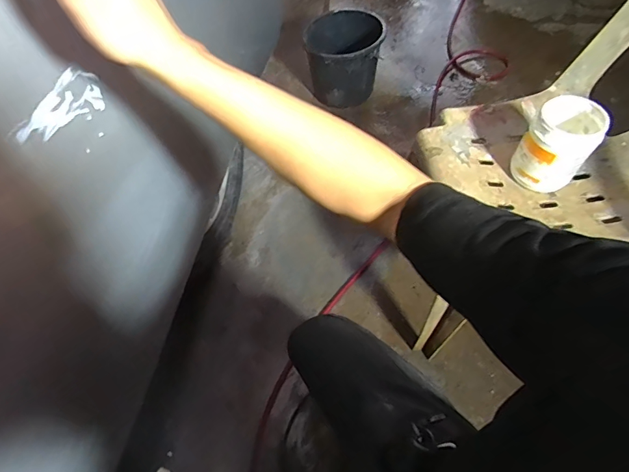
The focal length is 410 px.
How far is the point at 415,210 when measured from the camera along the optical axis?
1.105ft

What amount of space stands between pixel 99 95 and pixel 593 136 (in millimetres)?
699

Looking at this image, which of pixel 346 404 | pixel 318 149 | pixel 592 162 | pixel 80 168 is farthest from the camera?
pixel 592 162

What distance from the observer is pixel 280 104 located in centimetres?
34.8

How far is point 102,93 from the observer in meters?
0.431

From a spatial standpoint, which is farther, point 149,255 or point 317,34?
point 317,34

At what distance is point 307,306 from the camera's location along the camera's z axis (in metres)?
1.071

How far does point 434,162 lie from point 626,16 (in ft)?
1.398

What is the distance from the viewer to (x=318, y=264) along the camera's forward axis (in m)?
1.068

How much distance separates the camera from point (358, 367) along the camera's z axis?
65.3 cm

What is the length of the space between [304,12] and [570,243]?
1908 millimetres

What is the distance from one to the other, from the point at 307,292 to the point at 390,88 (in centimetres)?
85.2

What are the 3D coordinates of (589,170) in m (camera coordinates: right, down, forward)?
(0.485, -0.117, 0.761)

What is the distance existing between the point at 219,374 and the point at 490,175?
739mm

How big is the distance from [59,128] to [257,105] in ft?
0.672

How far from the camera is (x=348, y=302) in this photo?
107.1 centimetres

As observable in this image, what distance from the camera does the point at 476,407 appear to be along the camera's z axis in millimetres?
899

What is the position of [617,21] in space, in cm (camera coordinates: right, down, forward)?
(54.8, -39.0, 78.3)

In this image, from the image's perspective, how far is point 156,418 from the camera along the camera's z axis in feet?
2.964

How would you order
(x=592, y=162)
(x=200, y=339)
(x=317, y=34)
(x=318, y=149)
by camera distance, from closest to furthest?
(x=318, y=149), (x=592, y=162), (x=200, y=339), (x=317, y=34)

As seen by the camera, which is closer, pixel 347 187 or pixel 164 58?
pixel 164 58

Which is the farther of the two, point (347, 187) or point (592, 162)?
point (592, 162)

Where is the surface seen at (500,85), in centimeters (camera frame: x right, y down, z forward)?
(63.2, -51.4, 144.3)
